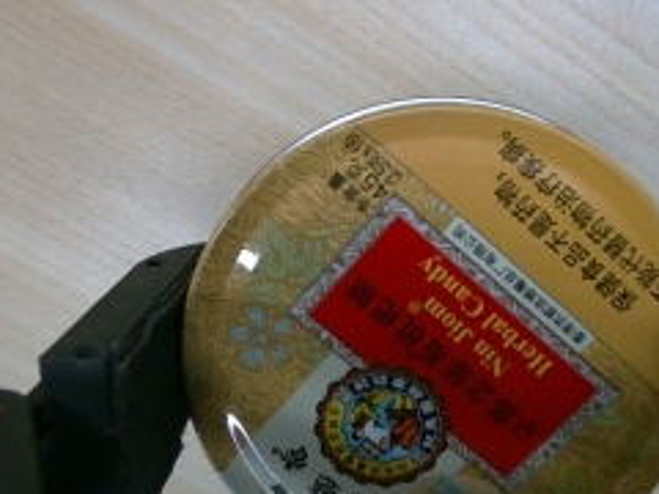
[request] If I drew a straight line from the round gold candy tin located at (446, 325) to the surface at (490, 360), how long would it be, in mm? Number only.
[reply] 7
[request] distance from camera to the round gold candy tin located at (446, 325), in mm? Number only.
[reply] 66
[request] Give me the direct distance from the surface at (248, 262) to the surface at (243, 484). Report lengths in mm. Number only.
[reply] 27
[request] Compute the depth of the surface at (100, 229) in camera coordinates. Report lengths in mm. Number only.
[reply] 127
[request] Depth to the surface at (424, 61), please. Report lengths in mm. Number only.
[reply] 115
